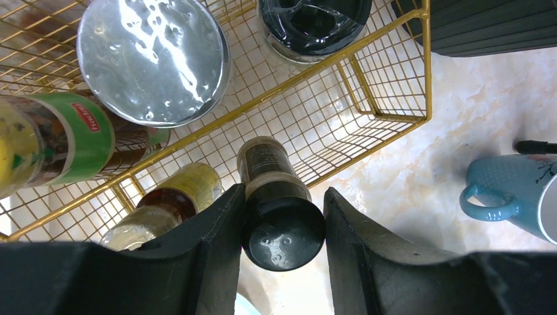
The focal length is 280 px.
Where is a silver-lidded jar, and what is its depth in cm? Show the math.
Pixel: (154, 50)
Edges: (79, 63), (231, 63)
Size in pixels = 231 - 79 = 152 px
Real size: about 5.8 cm
Depth = focal length * real size / size in pixels = 280 * 5.8 / 152 = 10.7 cm
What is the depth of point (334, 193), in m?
0.132
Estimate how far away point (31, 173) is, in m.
0.091
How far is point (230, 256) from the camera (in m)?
0.103
